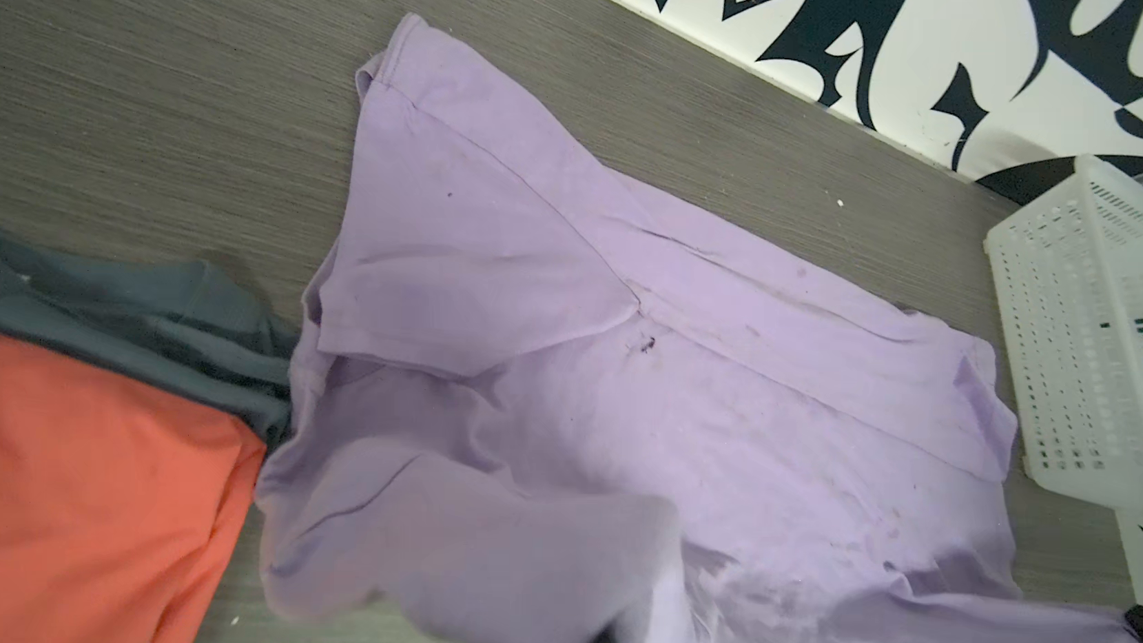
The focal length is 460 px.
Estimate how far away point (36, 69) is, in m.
0.257
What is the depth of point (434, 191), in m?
0.317
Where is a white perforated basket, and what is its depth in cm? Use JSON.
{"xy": [1090, 251], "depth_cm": 44.5}
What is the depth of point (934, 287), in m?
0.503
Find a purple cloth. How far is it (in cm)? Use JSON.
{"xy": [616, 421], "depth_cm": 32.8}
